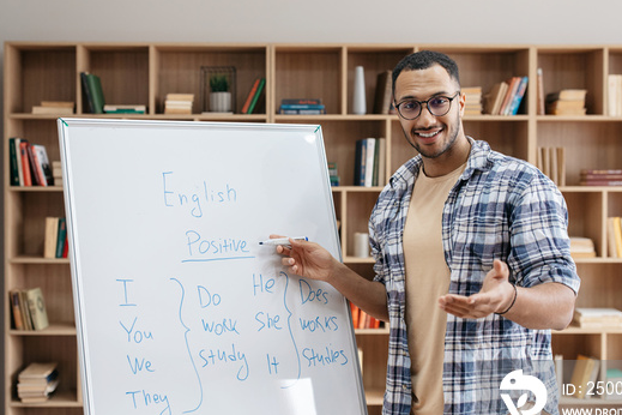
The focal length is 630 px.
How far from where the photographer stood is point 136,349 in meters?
1.42

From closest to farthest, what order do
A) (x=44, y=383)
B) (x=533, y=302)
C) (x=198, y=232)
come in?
(x=533, y=302)
(x=198, y=232)
(x=44, y=383)

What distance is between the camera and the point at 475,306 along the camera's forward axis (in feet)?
4.02

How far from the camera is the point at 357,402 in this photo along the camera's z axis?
1605 millimetres

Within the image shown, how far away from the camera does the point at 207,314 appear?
1505mm

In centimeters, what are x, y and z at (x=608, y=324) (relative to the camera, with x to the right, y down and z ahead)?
(160, 63, 345)

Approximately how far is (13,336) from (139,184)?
2.27 meters

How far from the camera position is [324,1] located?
11.8 feet

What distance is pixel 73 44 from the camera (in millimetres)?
3310

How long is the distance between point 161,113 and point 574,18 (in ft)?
7.90

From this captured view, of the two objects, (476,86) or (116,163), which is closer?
(116,163)

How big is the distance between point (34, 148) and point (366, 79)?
186 cm

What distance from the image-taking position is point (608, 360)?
3581 mm

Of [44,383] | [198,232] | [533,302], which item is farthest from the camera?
[44,383]

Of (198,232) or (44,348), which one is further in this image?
(44,348)

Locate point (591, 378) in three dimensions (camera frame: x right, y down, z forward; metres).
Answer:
(1.53, 0.93, 3.49)

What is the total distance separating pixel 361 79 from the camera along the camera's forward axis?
3.42m

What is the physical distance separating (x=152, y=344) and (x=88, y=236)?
294 millimetres

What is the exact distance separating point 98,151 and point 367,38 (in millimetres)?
2379

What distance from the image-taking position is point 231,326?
1.52 meters

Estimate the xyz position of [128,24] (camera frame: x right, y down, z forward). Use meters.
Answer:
(-1.03, -1.03, 3.53)

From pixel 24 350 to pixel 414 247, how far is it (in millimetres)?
2774

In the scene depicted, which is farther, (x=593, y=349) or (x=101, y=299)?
(x=593, y=349)
